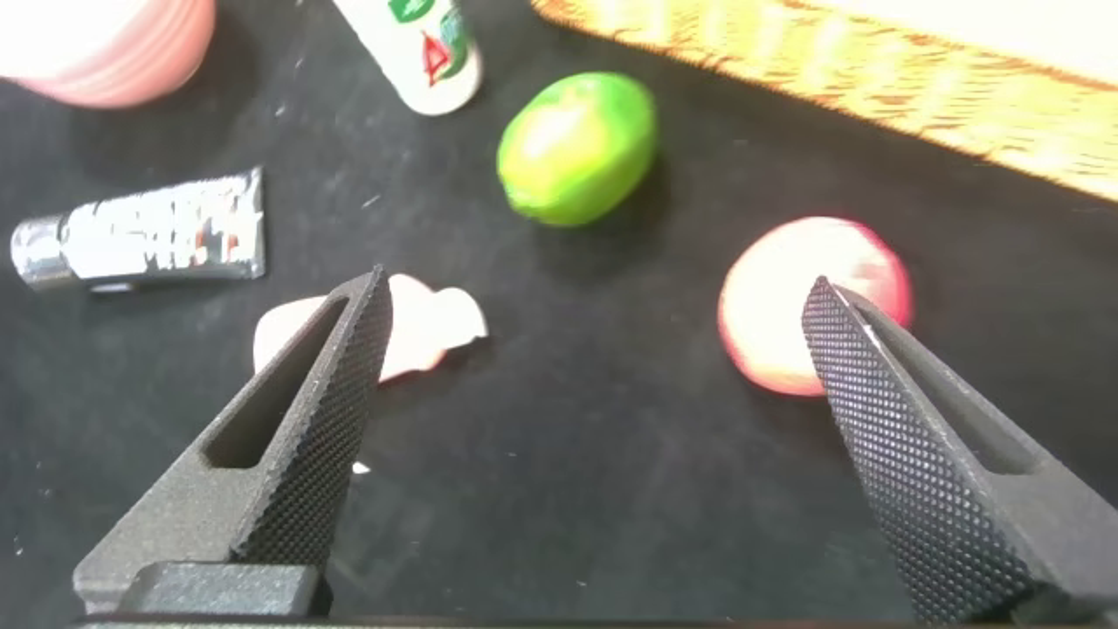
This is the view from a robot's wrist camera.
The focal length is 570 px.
(1) Would the gripper, opening to 20 centimetres, be wide enough for the green lime? (Y/N)
Solution: Y
(2) To bring the pink bowl @ (110, 63) to the green lime, is the motion to the right or to the left in the image?
Solution: right
